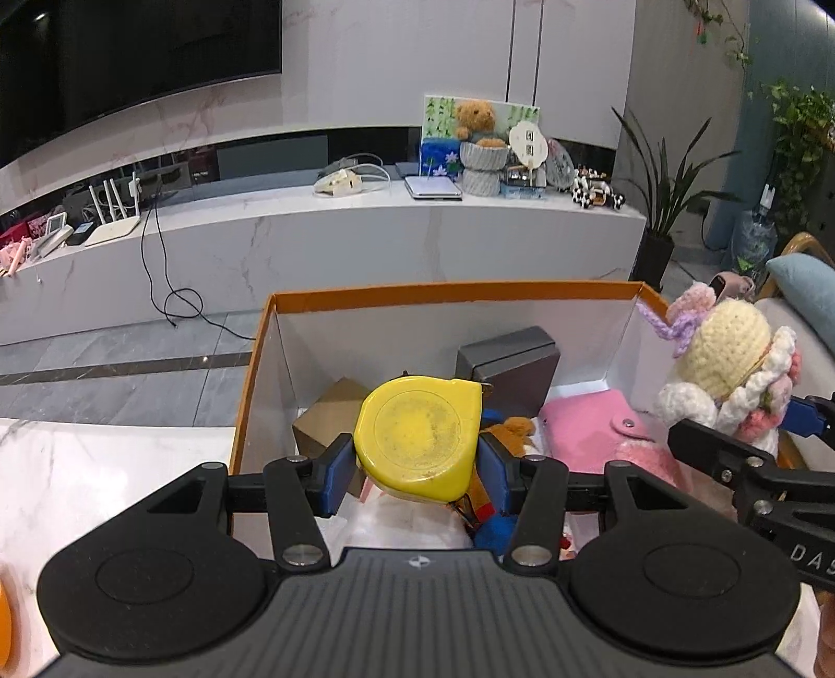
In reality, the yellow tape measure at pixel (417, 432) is 4.6 cm wide.
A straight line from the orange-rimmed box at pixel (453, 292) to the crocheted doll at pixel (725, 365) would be 17.9 cm long.
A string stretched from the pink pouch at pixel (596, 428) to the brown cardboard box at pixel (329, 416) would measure 19.3 cm.
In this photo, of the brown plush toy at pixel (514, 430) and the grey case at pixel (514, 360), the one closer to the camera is the brown plush toy.
